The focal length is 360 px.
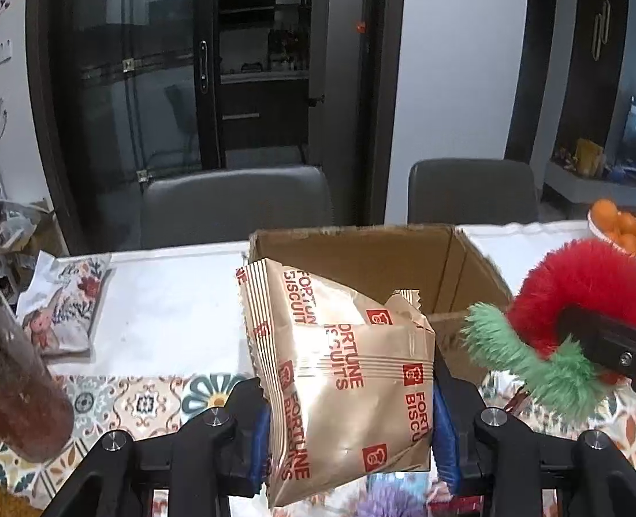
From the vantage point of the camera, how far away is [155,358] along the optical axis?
0.42 metres

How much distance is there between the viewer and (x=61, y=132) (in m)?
1.26

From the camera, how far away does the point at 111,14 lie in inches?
40.35

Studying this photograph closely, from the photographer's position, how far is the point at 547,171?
2.41m

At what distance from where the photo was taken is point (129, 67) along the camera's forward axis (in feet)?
3.85

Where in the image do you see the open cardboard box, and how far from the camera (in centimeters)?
(359, 260), 40.1 centimeters

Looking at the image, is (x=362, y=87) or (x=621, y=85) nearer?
(x=362, y=87)

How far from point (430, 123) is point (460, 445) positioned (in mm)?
1522

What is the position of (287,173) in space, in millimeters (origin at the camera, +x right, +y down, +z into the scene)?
(-59, -158, 652)

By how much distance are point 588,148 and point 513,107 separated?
4.402 feet

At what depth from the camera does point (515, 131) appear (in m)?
2.61

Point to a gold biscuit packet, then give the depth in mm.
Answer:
(346, 375), 79 mm

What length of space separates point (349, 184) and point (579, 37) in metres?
2.23

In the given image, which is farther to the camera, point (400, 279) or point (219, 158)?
point (219, 158)

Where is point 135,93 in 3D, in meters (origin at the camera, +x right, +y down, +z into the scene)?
(-0.791, -0.689, 1.250)

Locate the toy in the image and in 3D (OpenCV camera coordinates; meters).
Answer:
[577, 295], at (0.099, 0.014, 0.110)

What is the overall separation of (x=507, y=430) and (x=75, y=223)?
6.167 feet

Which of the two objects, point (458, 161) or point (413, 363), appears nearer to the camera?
point (413, 363)

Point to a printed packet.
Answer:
(70, 306)

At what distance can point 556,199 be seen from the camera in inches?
93.53

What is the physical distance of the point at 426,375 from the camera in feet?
0.30
